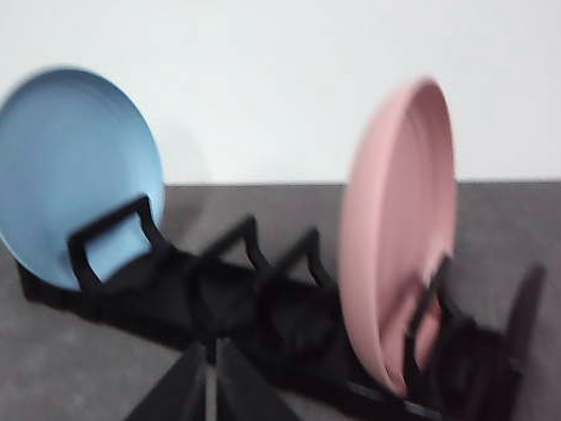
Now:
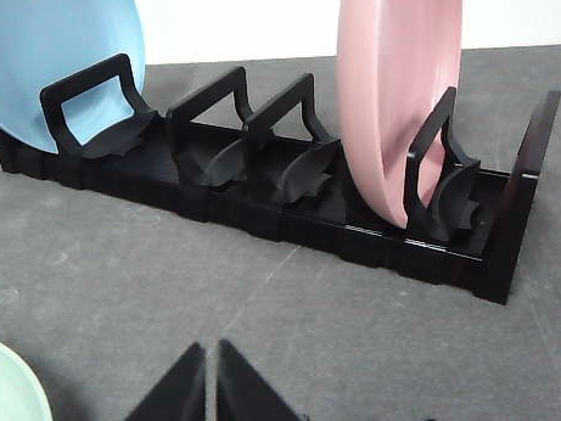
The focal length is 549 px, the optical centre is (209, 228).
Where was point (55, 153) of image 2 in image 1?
[76, 291]
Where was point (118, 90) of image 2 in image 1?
[137, 224]
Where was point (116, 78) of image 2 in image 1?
[135, 213]
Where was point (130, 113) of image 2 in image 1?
[148, 248]
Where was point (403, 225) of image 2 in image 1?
[401, 392]
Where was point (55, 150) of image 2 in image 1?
[77, 288]
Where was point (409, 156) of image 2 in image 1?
[405, 329]
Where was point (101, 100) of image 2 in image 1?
[121, 234]
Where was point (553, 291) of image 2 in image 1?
out of view
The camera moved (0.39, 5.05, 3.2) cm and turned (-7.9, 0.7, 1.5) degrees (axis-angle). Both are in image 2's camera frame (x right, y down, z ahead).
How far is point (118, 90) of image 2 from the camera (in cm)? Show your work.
Same point in image 1: (137, 224)
Lens distortion: small
With the camera's turn undone = (137, 224) rotated by (7.9, -0.7, -1.5) degrees = (128, 150)
Disparity in y = 150 - 90 = 60 px
Pixels from centre = 150 - 228 = -78 px
Depth = (focal length · move down - pixels from centre · move ahead) / disparity = (549 · 5.05 - (-78) · 3.2) / 60 = (2772.45 - (-249.6)) / 60 = 3022.05 / 60 = 50.4 cm
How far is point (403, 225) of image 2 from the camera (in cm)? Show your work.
Same point in image 1: (401, 392)
Lens distortion: small
With the camera's turn undone = (401, 392) rotated by (7.9, -0.7, -1.5) degrees = (391, 307)
Disparity in y = 307 - 225 = 82 px
Pixels from centre = 307 - 228 = 79 px
Depth = (focal length · move down - pixels from centre · move ahead) / disparity = (549 · 5.05 - 79 · 3.2) / 82 = (2772.45 - 252.8) / 82 = 2519.65 / 82 = 30.7 cm
